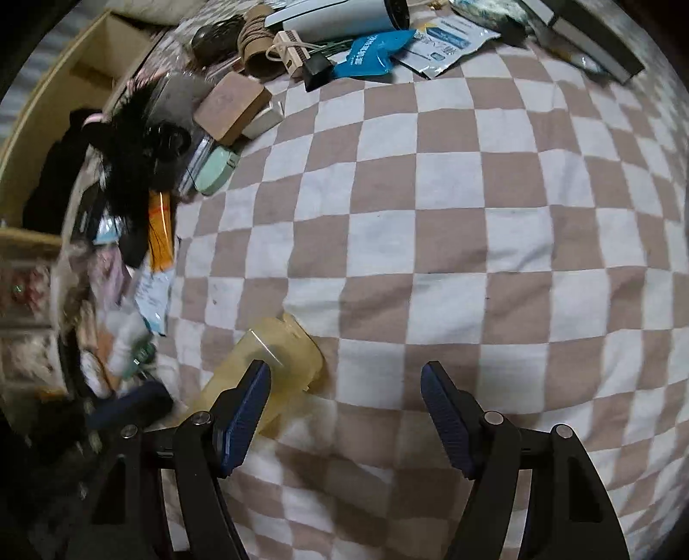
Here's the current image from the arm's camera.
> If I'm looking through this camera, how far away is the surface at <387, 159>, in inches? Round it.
about 6 in
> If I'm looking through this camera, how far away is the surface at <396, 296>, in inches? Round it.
about 6 in
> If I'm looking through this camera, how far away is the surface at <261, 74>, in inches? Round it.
about 8 in
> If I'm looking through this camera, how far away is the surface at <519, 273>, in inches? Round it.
about 5 in
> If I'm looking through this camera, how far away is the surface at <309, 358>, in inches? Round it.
about 6 in
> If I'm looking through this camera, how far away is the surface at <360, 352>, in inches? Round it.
about 6 in
